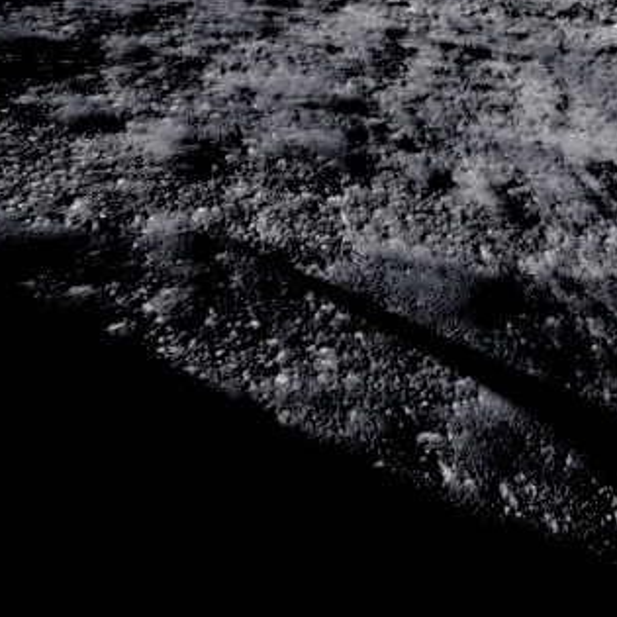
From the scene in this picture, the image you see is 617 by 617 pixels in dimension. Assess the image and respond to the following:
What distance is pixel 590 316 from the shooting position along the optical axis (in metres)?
6.22

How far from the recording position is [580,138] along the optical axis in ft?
38.1

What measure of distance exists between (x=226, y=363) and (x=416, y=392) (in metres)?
1.27

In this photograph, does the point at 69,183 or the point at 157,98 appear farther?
the point at 157,98

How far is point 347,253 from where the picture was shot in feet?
18.6

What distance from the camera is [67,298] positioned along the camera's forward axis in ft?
12.5

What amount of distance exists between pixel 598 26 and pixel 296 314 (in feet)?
63.6

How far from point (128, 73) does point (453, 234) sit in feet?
13.7

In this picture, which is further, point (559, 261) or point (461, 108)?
point (461, 108)

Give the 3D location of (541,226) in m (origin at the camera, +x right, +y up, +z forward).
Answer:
(2.88, 1.05, 7.81)

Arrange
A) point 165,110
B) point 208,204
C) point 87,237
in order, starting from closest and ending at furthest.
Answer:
point 87,237 → point 208,204 → point 165,110

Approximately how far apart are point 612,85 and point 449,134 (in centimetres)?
854

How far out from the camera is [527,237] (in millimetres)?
7388

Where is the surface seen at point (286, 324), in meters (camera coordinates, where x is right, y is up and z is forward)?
(-0.16, -0.09, 4.36)

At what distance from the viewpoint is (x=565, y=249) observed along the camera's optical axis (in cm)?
752

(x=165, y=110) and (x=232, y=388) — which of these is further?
(x=165, y=110)

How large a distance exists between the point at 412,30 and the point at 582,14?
9.60 meters

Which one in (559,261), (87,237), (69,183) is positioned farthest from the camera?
(559,261)

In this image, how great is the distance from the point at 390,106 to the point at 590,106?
6589 mm

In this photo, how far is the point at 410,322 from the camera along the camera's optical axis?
495 centimetres

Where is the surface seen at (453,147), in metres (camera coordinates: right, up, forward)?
(2.07, 2.33, 8.89)

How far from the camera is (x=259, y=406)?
3551 mm

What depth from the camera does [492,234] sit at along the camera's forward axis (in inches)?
280
